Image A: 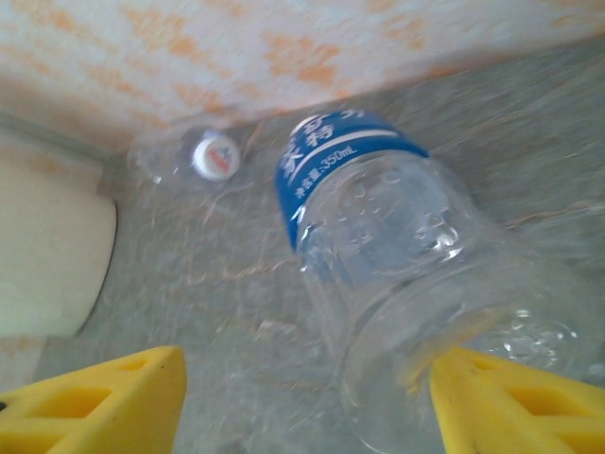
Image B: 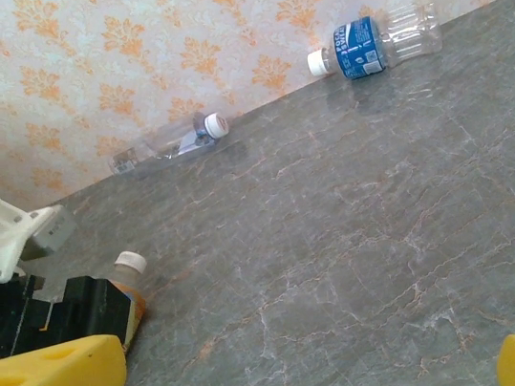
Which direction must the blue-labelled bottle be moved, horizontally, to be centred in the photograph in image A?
left

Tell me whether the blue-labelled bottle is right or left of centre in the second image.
right

